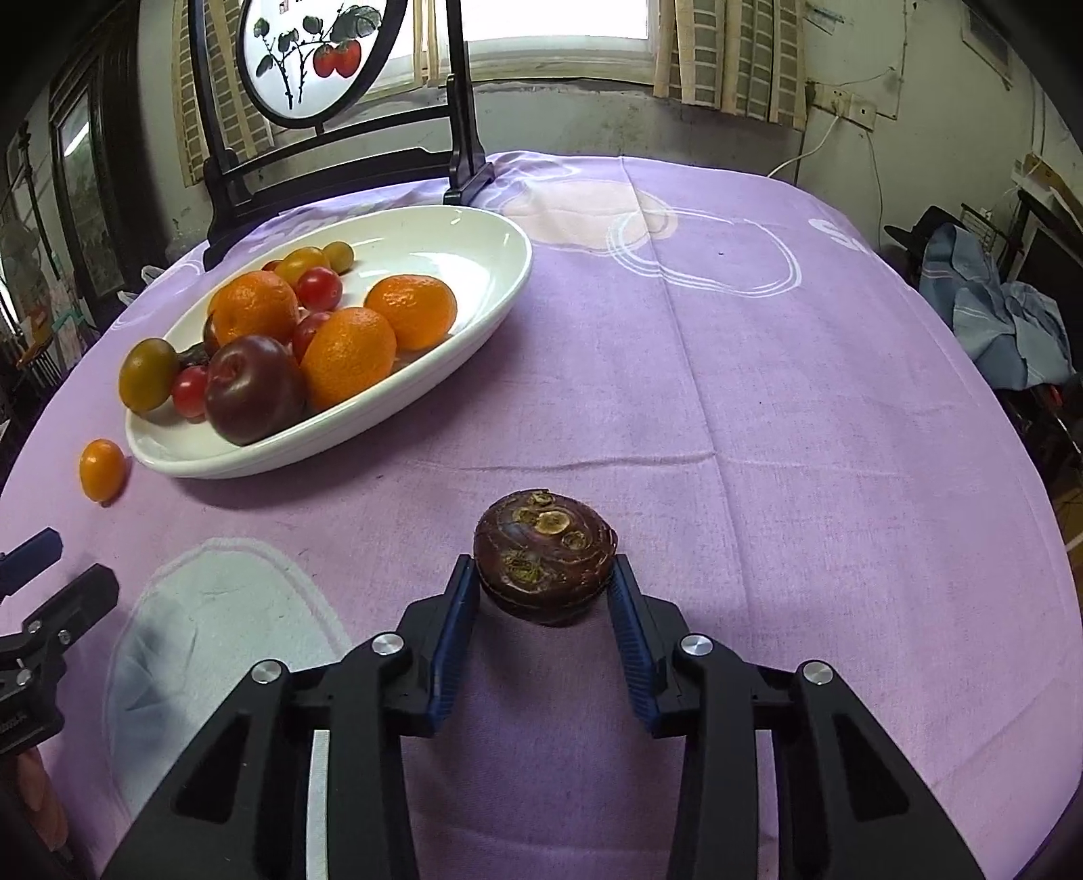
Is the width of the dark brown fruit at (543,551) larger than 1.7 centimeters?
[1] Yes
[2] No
1

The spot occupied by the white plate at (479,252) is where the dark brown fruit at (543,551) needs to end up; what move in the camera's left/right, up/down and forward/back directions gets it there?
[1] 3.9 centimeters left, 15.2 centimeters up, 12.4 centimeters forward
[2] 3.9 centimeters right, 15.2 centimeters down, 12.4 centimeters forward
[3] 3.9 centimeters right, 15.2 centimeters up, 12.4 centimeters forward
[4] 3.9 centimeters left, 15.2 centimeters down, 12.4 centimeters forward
1

